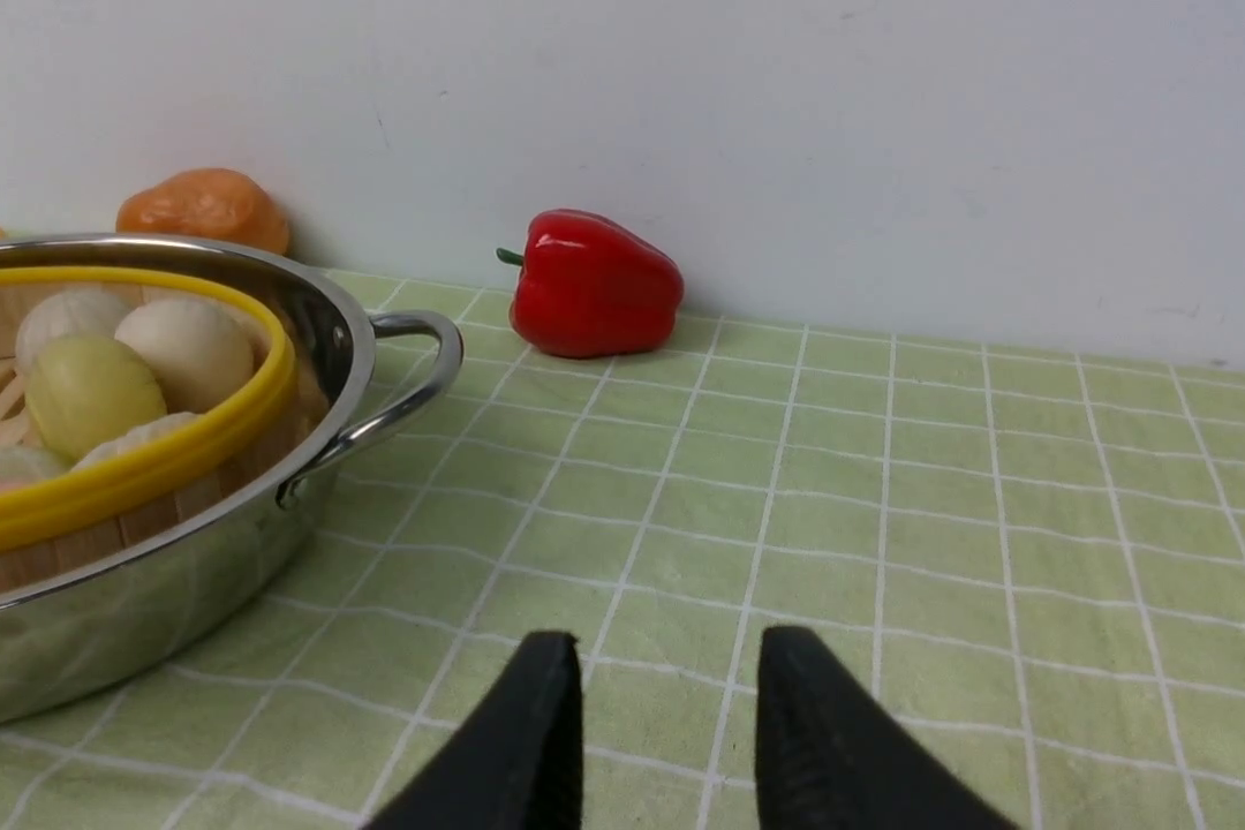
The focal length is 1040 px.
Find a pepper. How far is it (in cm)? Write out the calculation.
Pixel: (597, 295)
Edges: (515, 291), (679, 271)
Size in pixels = √((679 - 515)² + (291 - 271)²) = 165 px
Actual size ≈ 8.8 cm
Distance from the camera = focal length × actual size / size in pixels = 1040 × 8.8 / 165 = 55.5 cm
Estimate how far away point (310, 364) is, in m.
0.441
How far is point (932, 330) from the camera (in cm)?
59.2
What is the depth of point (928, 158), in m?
0.538
